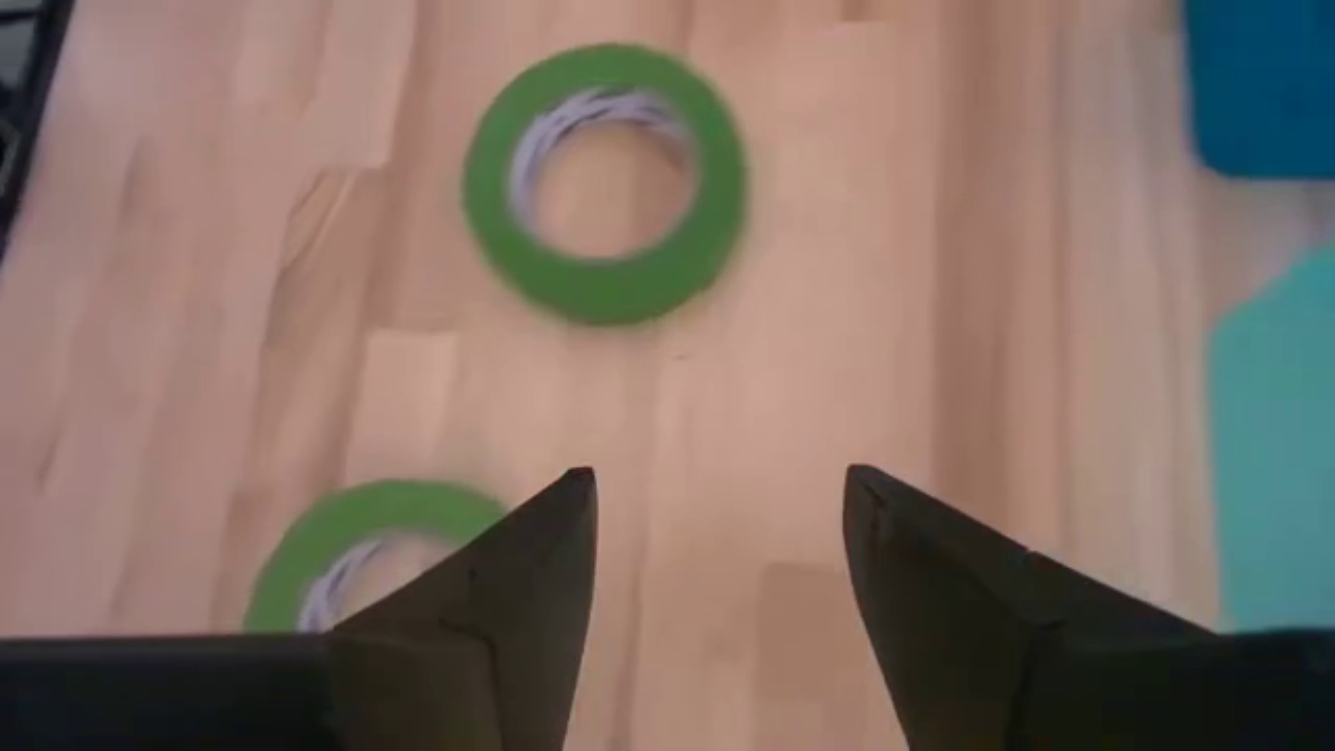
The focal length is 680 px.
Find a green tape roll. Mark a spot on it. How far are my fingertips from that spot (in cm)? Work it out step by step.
Where the fingertips would meet: at (727, 495), depth ≈ 10.9 cm
Green tape roll: at (605, 291), depth ≈ 27.9 cm
Ahead = object depth - fingertip depth = 27.9 - 10.9 = 17.0 cm
Right of the fingertips ≈ -3.4 cm
Down from the fingertips ≈ -5.5 cm
Straight-line distance = √(ahead² + right² + down²) = √(17.0² + (-3.4)² + (-5.5)²) = 18.2 cm
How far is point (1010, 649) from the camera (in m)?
0.064
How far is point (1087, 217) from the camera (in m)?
0.280
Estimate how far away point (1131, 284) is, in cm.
27.3
